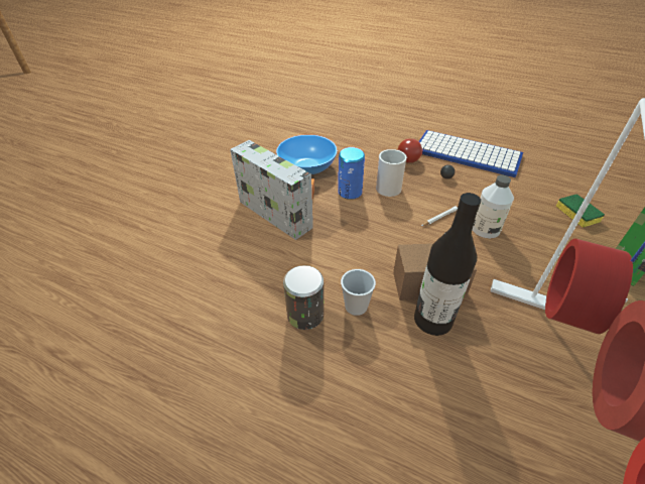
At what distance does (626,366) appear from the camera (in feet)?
1.253

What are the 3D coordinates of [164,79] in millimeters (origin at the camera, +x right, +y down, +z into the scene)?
(-649, -670, 1667)

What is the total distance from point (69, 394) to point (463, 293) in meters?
0.703

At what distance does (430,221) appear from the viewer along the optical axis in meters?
1.002

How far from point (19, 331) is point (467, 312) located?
88.5cm

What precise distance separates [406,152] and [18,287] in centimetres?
100.6

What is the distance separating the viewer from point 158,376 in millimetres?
721

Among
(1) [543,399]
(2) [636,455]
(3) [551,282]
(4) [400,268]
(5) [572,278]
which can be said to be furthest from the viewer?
(4) [400,268]

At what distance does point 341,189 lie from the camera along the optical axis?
3.507 ft

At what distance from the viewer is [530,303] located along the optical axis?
822 millimetres

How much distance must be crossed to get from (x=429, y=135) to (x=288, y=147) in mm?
452

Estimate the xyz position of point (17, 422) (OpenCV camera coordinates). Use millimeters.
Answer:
(-500, 297, 664)

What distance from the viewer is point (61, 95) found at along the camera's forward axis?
156.3cm

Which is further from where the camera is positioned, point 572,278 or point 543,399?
point 543,399

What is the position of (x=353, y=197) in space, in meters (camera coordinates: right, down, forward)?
(0.081, -0.119, 1.073)

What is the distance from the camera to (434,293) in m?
0.703

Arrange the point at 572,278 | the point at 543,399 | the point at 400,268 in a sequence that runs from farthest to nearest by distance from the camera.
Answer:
the point at 400,268 → the point at 543,399 → the point at 572,278

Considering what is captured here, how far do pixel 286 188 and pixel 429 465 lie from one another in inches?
22.77

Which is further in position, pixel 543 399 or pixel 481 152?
pixel 481 152

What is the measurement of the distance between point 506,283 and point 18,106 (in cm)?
174.6

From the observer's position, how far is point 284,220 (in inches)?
37.70

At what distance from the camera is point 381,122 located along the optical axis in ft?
4.550

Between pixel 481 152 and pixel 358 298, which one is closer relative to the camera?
pixel 358 298
